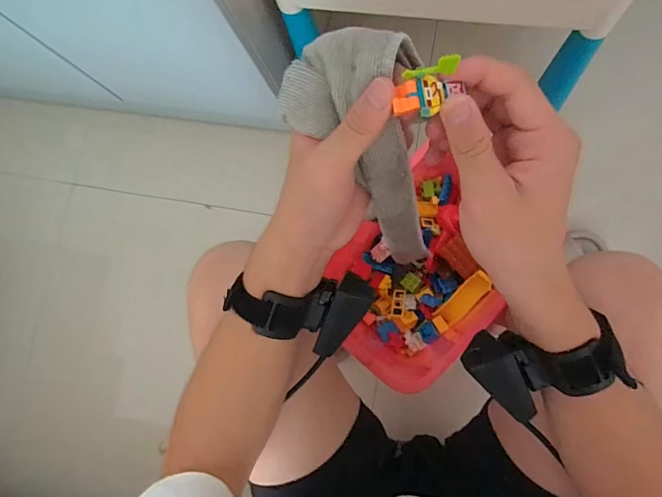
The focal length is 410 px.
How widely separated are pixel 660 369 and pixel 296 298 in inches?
11.30

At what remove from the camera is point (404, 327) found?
2.569 ft

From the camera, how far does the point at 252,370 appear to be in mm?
311

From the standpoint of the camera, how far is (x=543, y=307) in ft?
0.765

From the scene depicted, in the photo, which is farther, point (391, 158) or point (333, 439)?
point (333, 439)

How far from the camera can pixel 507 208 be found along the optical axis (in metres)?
0.213

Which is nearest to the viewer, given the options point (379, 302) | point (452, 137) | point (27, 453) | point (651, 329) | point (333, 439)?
point (452, 137)

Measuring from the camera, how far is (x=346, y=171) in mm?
233

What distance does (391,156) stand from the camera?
10.08 inches

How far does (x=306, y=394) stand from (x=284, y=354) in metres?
0.181

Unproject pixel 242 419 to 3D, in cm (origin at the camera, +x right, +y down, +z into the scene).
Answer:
(-6.9, 13.5, 32.7)

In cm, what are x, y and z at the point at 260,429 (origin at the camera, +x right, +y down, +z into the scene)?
(-5.8, 15.0, 34.2)

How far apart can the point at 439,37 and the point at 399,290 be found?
1.880 ft

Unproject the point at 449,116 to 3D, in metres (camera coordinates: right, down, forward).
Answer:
(0.065, -0.072, 0.217)

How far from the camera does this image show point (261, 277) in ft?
0.949

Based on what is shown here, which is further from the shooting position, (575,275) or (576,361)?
(575,275)

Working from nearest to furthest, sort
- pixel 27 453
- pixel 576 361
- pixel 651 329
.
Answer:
pixel 576 361
pixel 651 329
pixel 27 453

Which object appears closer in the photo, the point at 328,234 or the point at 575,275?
the point at 328,234

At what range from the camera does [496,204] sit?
0.216 m

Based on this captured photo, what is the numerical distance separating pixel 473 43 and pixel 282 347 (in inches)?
33.36

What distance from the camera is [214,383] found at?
32.4 cm

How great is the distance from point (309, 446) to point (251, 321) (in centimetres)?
23.6

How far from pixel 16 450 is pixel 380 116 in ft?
4.015
